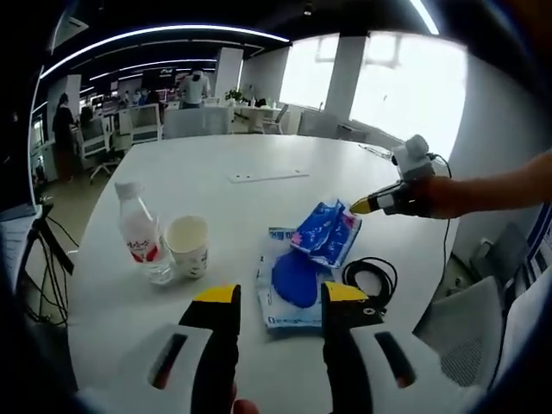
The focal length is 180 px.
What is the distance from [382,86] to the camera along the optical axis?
2.018 metres

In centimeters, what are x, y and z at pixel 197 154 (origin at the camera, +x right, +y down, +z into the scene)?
(-34.8, -21.4, 68.2)

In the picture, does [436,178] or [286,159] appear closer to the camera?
[436,178]

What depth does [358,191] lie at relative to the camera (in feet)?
2.085

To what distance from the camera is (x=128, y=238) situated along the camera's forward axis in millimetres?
158

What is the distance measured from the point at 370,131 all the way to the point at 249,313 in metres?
2.934

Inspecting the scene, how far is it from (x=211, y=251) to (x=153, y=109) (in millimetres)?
2289

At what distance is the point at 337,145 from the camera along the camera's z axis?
126.4cm

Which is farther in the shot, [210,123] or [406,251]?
[210,123]

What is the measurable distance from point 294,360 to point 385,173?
1.031 meters

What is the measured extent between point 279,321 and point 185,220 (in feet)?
0.651

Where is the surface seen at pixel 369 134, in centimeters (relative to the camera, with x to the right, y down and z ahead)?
(137.7, -112.4, 244.8)

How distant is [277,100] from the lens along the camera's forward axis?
4399mm

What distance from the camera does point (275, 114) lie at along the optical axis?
348.1 cm

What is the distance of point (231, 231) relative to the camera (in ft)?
1.189

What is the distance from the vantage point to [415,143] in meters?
0.228

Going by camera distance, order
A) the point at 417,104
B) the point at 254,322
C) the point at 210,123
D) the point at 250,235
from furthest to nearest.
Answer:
the point at 417,104 > the point at 210,123 > the point at 250,235 > the point at 254,322

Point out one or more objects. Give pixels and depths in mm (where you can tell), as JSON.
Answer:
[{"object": "coiled black cable", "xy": [371, 278]}, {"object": "paper cup", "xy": [188, 247]}, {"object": "clear water bottle", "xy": [138, 235]}, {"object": "flat blue-and-white packet", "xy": [290, 285], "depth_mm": 267}, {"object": "tripod", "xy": [43, 237]}, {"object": "crumpled blue packet", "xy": [326, 231], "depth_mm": 320}]
